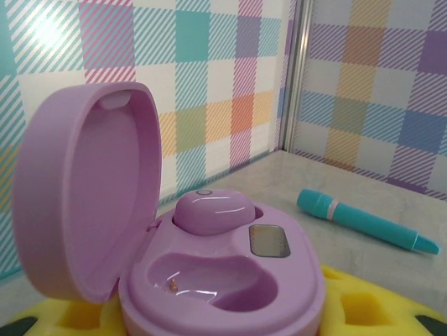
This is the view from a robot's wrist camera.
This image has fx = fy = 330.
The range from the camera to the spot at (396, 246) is 547 mm.
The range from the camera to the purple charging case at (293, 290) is 62 mm.
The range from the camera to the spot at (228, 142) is 783 mm.
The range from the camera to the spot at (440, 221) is 626 mm.
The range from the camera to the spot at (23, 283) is 429 mm.
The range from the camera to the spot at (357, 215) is 570 mm.
